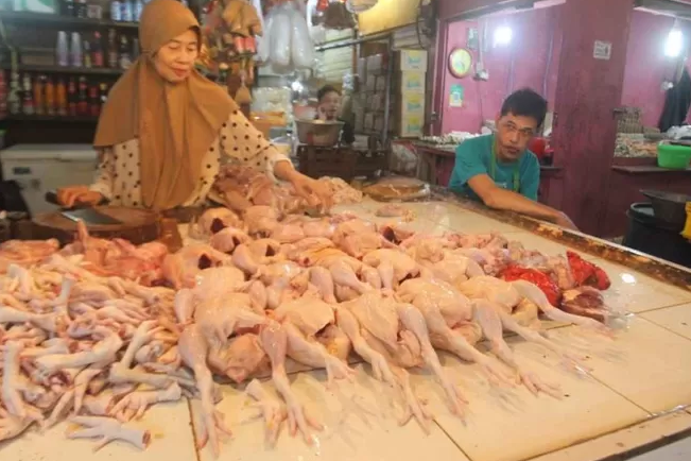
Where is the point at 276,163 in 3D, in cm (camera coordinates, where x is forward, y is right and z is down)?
(257, -35, -34)

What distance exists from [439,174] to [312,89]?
12.5 ft

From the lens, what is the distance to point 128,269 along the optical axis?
1.43 m

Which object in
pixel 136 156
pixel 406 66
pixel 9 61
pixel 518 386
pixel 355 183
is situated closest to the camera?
pixel 518 386

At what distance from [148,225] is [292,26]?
3.21 m

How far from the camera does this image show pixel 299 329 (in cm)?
113

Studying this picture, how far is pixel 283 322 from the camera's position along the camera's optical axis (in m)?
1.14

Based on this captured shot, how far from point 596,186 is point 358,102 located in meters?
3.63

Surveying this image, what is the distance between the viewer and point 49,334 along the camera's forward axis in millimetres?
1082

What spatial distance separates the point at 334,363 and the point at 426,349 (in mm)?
211

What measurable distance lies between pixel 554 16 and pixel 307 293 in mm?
7646

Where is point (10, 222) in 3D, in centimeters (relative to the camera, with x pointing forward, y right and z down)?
(173, -115, -3)

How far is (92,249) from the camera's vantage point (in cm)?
152

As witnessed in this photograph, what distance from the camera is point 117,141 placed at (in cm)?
250

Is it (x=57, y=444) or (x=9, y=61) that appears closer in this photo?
(x=57, y=444)

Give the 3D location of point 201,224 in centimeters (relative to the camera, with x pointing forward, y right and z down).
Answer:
(201, -57, -2)

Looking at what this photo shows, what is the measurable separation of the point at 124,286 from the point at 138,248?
34 cm

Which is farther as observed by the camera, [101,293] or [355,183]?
[355,183]

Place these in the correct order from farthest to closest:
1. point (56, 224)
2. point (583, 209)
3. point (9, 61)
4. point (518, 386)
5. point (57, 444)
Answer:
point (583, 209), point (9, 61), point (56, 224), point (518, 386), point (57, 444)

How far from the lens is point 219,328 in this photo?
1070mm

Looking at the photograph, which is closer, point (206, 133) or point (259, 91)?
point (206, 133)

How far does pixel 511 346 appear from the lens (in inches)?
50.2

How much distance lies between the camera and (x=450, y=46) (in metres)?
6.70
